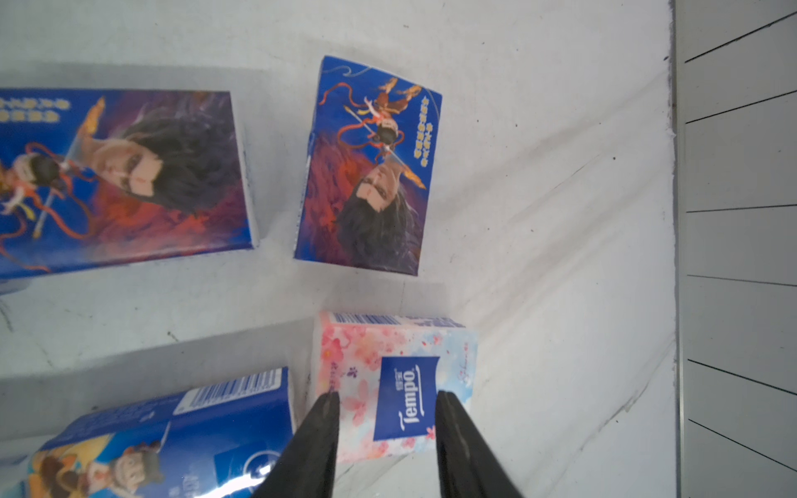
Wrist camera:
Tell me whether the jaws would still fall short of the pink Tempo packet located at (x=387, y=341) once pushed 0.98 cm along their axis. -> yes
